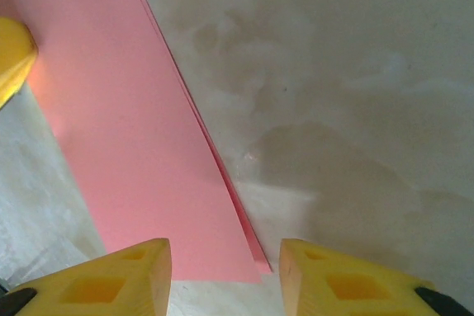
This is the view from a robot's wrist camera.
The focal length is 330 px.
[INFO] the paper at 125,120 left or right of hand: left
[INFO] fingers to the paper at 125,120 forward along the tool axis: 49mm
[INFO] wrist cam up-down from the gripper axis to the paper at 125,120: up by 20mm
